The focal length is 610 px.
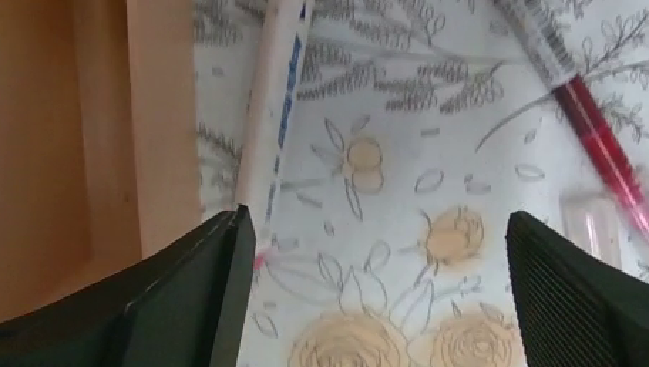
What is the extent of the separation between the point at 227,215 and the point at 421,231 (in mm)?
74

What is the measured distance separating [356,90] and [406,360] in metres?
0.091

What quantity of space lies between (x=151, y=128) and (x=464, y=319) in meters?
0.114

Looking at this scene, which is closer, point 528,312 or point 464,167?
point 528,312

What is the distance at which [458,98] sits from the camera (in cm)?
17.9

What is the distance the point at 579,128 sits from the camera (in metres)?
0.172

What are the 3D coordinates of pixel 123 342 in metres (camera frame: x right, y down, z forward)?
(-0.025, 0.020, 0.081)

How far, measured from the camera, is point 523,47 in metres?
0.173

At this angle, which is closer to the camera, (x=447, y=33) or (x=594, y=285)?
(x=594, y=285)

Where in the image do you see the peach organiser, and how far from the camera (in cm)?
(23, 77), 15.1 cm

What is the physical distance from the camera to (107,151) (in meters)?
0.188

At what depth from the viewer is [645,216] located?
0.174 meters

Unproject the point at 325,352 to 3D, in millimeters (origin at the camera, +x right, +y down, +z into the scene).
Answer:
(1, 55, 206)

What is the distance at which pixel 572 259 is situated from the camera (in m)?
0.104

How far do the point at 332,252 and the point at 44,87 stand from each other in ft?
0.308

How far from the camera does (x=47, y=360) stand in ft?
0.212

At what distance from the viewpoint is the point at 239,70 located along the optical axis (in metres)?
0.183

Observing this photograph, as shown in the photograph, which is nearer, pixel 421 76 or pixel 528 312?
pixel 528 312
